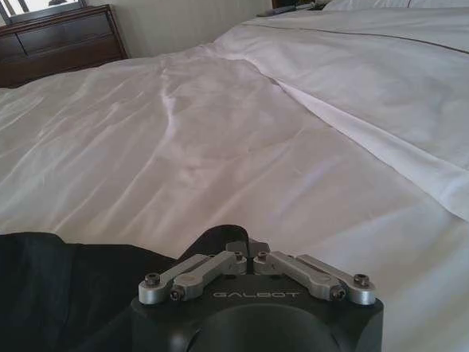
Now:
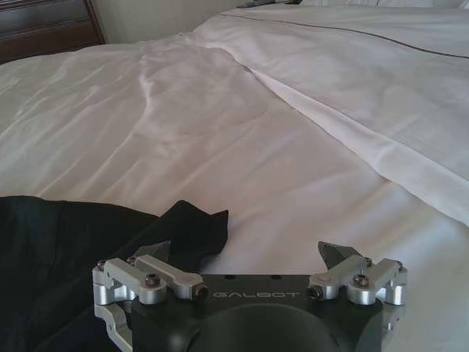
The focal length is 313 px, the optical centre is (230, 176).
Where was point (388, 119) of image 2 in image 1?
[455, 142]
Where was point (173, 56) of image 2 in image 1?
[194, 69]
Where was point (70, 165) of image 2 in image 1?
[89, 194]
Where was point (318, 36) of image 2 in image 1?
[353, 44]
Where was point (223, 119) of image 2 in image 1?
[252, 139]
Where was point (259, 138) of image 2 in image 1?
[296, 163]
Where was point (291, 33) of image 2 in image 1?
[321, 41]
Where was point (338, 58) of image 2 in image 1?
[379, 68]
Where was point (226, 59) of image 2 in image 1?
[251, 71]
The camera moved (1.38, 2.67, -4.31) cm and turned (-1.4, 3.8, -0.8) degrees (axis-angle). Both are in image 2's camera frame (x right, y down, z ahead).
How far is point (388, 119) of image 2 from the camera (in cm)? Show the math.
Same point in image 1: (455, 142)
Lens distortion: small
Corrected for the turn = (455, 142) rotated by (1.4, -3.8, 0.8) degrees = (426, 139)
Shift in x = 426 - 388 = 38 px
Pixels from centre = 426 - 230 = 196 px
Depth = (focal length × move right - pixels from centre × move ahead) / shift = (313 × 1.38 - 196 × (-4.31)) / 38 = (431.94 - (-844.76)) / 38 = 1276.7 / 38 = 33.6 cm
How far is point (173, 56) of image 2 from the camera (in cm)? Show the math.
Same point in image 1: (194, 69)
Lens distortion: small
Corrected for the turn = (194, 69) rotated by (1.4, -3.8, 0.8) degrees = (174, 59)
Shift in y = 59 - 56 = 3 px, too small to triangulate
Estimated depth ≈ 98.0 cm
